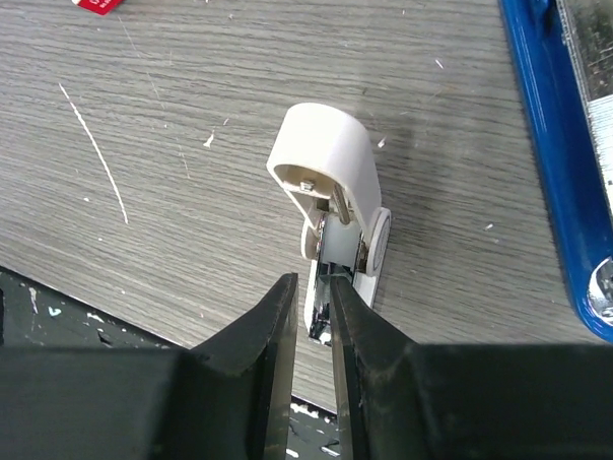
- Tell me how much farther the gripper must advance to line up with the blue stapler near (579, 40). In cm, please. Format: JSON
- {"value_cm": 1.6}
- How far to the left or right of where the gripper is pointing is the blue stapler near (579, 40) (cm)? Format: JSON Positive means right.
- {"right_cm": 6.5}
